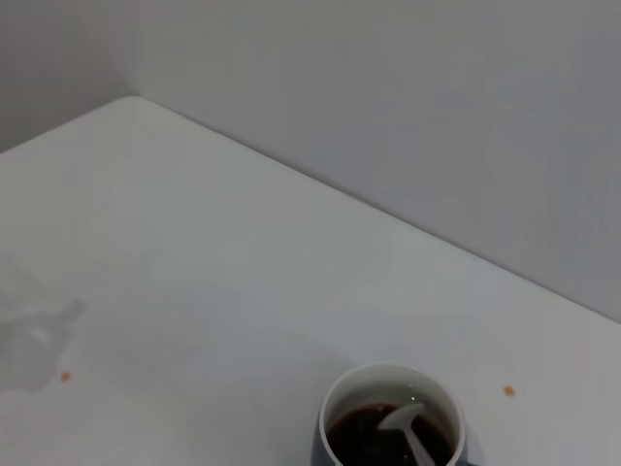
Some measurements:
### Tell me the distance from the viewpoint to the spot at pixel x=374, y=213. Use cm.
The depth is 58.2 cm.

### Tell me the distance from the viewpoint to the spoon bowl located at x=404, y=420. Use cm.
The depth is 34.5 cm.

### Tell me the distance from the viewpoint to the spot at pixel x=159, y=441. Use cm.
The depth is 40.8 cm.

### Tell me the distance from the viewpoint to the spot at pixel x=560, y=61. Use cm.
The depth is 36.7 cm.

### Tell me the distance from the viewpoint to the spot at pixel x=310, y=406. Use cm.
The depth is 42.6 cm.

